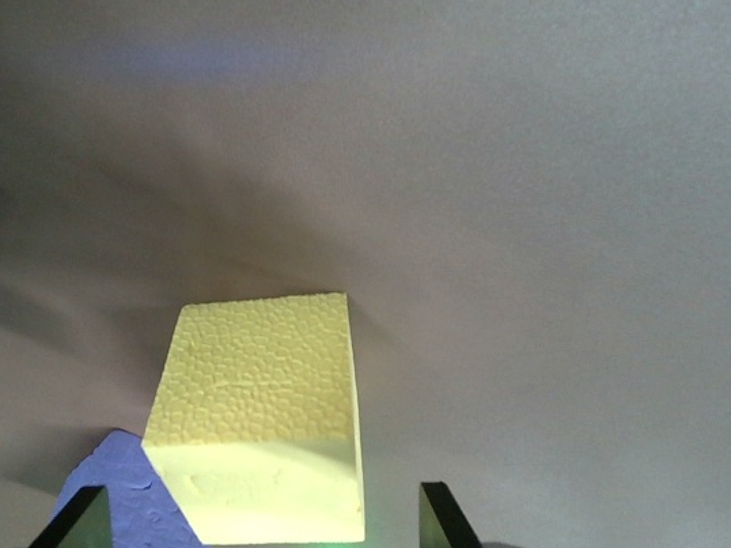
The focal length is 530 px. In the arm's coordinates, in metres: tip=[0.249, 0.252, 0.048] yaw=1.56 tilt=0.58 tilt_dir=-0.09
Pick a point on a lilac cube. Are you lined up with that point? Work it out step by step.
Lilac cube: at (135, 531)
Spot straight below the gripper: (266, 490)
Offset right in the picture ≈ -0.057 m
Offset up in the picture ≈ -0.060 m
Picture right, in the arm's axes = (cos(yaw), sin(yaw)) = (cos(1.56), sin(1.56)) = (0.011, 1.000)
Picture up, in the arm's axes = (-sin(yaw), cos(yaw)) = (-1.000, 0.011)
Move = offset right × picture right + offset up × picture up = -0.057 × (0.011, 1.000) + (-0.060) × (-1.000, 0.011) = (0.059, -0.058) m
Target = tip + move = (0.249, 0.252) + (0.059, -0.058) = (0.308, 0.194) m
Distance to move = √(0.059² + (-0.058)²) = 0.083 m
Lined up (within 0.02 m)? 0.083 ≥ 0.02, so no
